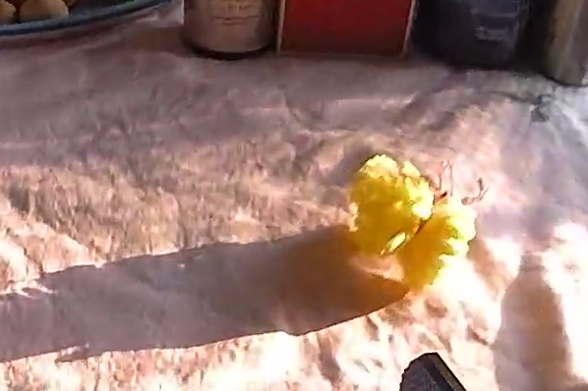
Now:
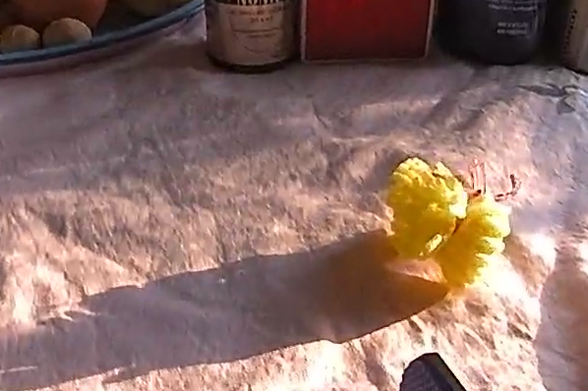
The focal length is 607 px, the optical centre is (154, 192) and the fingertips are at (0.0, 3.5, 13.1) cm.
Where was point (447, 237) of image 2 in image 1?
[410, 236]
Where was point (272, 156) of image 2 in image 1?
[240, 145]
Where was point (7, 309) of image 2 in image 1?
out of view
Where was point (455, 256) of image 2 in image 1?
[417, 257]
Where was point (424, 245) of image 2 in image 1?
[386, 243]
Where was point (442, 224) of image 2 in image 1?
[406, 223]
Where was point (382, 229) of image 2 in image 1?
[346, 224]
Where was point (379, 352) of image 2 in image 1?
[334, 347]
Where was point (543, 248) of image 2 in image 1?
[506, 254]
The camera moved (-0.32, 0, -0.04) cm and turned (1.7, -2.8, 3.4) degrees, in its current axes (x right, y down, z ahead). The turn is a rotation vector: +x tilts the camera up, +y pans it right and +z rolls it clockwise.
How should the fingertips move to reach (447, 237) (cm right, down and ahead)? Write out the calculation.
Same point in image 1: (410, 236)
Lens distortion: too large to triangulate
Depth by eye ~ 21.4 cm
Right of the camera ~ 11.3 cm
Down from the camera ~ 1.7 cm
From the fingertips = (right, down, depth) - fingertips = (11.3, 1.7, 21.4) - (0.0, 3.5, 13.1) = (11.3, -1.8, 8.3) cm
If I closed now, would that point be between the fingertips? no
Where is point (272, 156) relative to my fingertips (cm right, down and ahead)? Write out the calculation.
Same point in image 1: (240, 145)
Lens distortion: small
Corrected for the turn = (240, 145) rotated by (-1.7, 2.8, -3.4) degrees = (268, 157)
Shift in x = 268 - 272 = -4 px, too small to triangulate
Depth by eye ~ 31.4 cm
Right of the camera = (x - centre x) * depth / focal length = (272 - 154) * 31.4 / 607 = 6.1 cm
Down from the camera = (y - centre y) * depth / focal length = (156 - 192) * 31.4 / 607 = -1.9 cm
From the fingertips = (right, down, depth) - fingertips = (6.1, -1.9, 31.4) - (0.0, 3.5, 13.1) = (6.1, -5.4, 18.3) cm
If I closed now, would that point be between the fingertips? no
